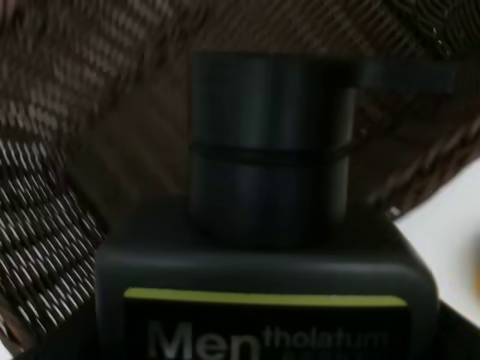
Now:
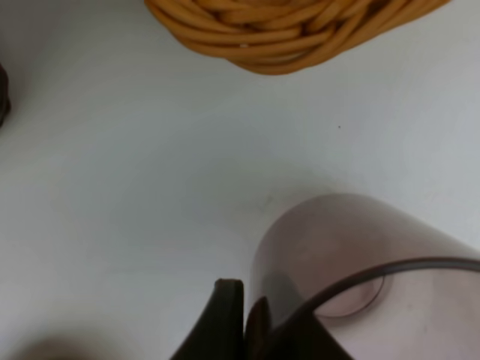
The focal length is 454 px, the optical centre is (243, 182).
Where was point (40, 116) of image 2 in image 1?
out of view
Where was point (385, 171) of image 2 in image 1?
out of view
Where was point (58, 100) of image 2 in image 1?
out of view
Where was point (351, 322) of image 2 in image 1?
out of view
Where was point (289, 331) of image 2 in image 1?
on the gripper
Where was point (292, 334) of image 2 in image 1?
on the gripper
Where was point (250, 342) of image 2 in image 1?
on the gripper
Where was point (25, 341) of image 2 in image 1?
out of view
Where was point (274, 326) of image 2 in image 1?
on the gripper
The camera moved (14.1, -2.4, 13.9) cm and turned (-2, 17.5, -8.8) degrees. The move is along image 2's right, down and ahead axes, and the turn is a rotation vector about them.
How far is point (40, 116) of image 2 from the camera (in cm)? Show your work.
In image 1: out of view, so can't triangulate
Depth by eye ≈ 14.8 cm
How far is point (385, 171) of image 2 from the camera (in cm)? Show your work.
In image 1: out of view, so can't triangulate
Depth by eye ≈ 16.0 cm
